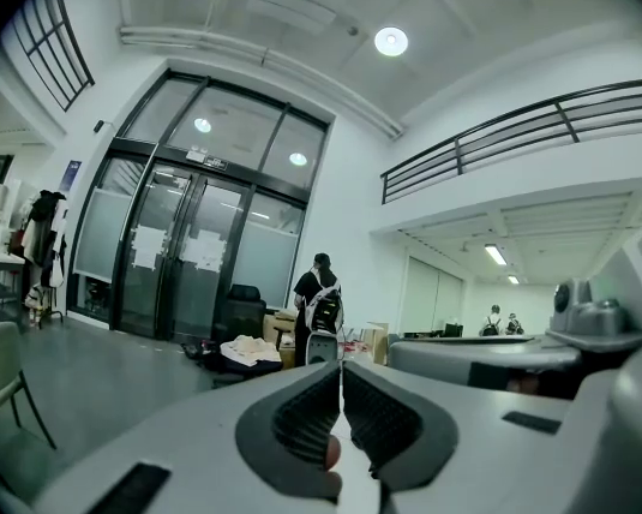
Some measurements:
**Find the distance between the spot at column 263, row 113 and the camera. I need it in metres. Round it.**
2.9 m

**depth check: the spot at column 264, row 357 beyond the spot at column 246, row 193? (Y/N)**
N

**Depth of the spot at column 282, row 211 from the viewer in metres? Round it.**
2.9 m

